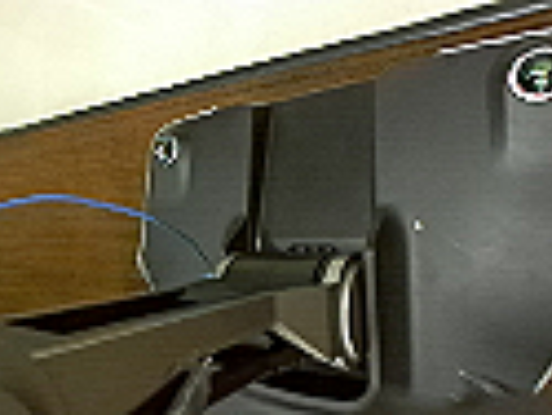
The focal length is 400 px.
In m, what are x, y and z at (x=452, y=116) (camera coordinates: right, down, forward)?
(0.198, -0.102, 0.450)

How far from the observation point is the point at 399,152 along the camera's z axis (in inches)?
18.64

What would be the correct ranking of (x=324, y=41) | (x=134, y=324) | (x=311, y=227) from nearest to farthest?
(x=134, y=324)
(x=311, y=227)
(x=324, y=41)

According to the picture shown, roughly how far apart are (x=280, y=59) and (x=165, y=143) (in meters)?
0.34

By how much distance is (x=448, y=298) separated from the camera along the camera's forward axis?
16.66 inches

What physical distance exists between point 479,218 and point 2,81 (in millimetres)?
1495

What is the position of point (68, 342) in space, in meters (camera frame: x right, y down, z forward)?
(-0.098, 0.064, 0.187)

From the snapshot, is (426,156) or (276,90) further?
(276,90)

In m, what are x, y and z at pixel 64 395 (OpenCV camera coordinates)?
(-0.096, 0.085, 0.180)

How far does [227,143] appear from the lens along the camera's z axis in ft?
2.06

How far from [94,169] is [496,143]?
3.257 ft

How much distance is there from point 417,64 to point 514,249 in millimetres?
238

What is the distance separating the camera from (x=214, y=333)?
27.0 cm

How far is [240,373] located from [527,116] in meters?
0.38

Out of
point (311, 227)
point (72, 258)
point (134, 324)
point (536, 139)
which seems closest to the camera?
point (134, 324)

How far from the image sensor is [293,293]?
355mm

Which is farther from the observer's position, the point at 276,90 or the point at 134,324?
the point at 276,90

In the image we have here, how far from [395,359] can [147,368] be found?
0.30m

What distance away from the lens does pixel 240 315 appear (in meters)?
0.30

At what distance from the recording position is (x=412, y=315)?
1.425 feet

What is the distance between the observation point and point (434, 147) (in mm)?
454

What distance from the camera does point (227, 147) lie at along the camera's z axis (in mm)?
625

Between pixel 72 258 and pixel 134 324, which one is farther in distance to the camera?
pixel 72 258
